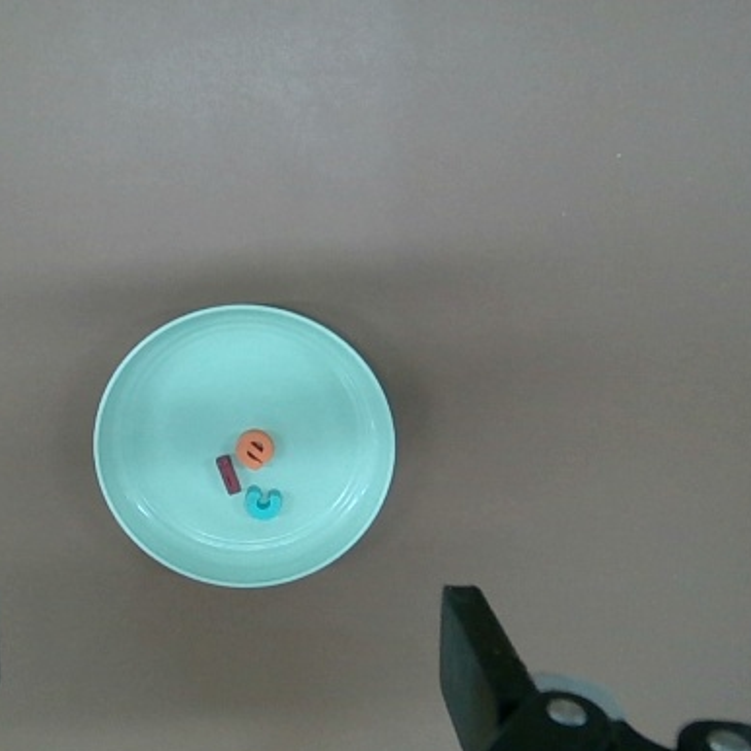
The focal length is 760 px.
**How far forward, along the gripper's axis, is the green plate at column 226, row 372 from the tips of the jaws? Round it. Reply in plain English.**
14 inches.

